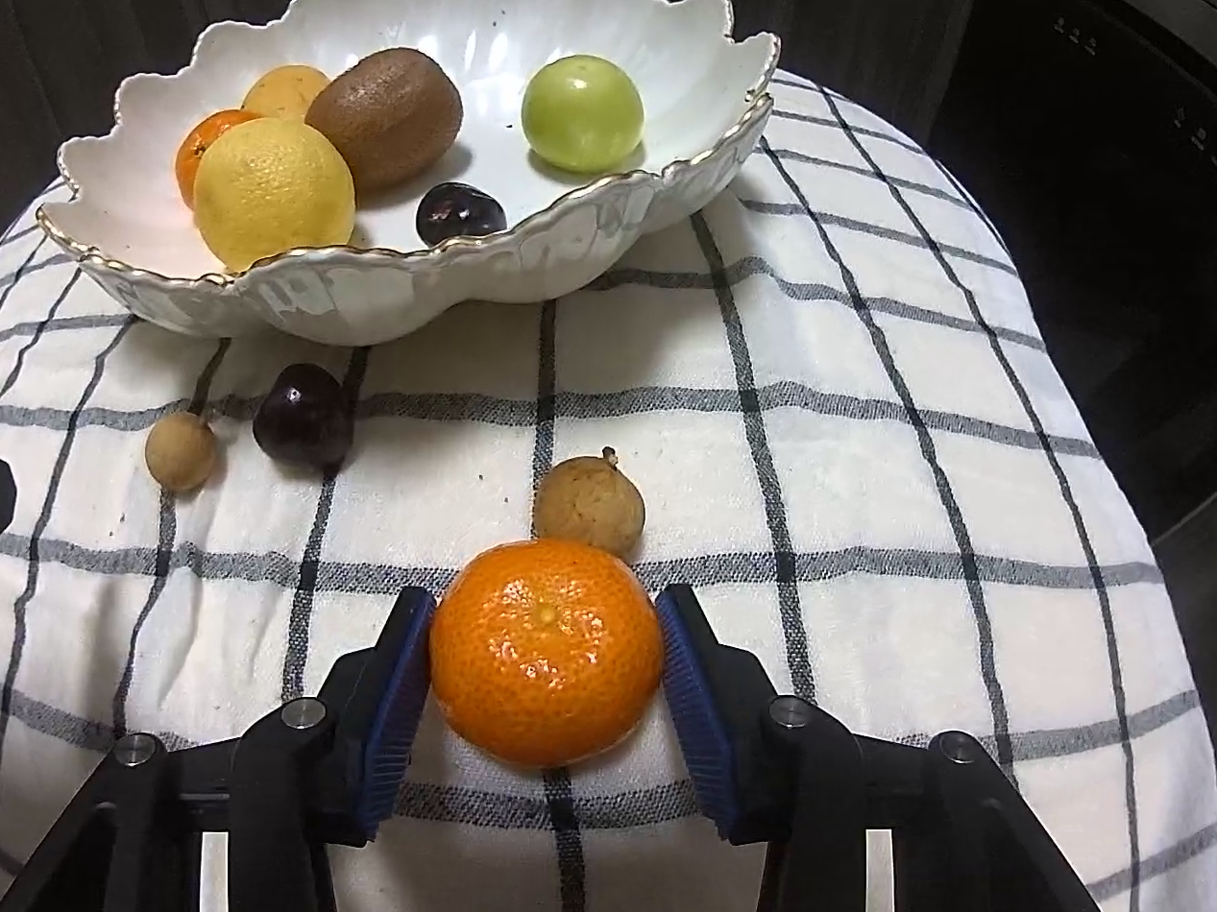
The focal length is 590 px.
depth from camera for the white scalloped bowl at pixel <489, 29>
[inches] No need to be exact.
approximately 11 in
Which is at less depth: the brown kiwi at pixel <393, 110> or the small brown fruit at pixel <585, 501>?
the small brown fruit
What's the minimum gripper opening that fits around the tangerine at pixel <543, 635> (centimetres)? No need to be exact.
approximately 4 cm
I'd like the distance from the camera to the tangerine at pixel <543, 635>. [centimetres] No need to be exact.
approximately 10 cm
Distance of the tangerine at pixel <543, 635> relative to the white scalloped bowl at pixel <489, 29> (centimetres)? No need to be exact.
approximately 32 cm
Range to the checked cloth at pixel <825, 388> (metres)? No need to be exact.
approximately 0.17 m
